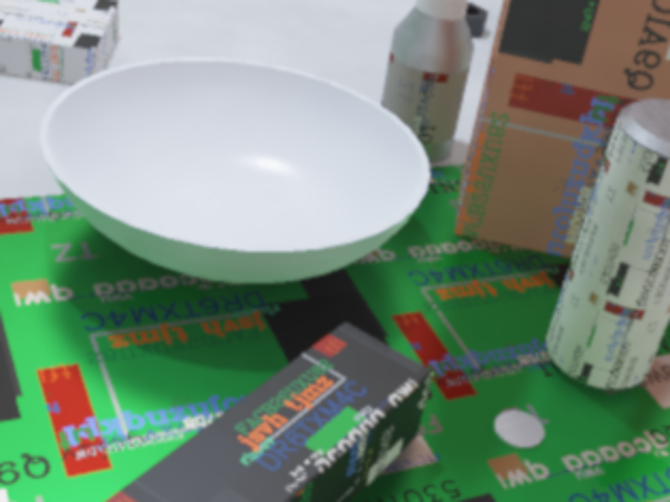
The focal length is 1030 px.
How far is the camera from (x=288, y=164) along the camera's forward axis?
0.600 m

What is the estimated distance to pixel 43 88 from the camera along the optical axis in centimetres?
65.5

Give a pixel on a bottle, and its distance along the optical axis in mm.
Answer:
(430,67), 608 mm

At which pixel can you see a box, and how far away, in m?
[656, 24], 0.497 m

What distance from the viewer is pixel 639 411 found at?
475 mm

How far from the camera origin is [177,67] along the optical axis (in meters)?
0.595

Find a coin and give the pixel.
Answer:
(520,430)

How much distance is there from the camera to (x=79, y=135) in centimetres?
54.9
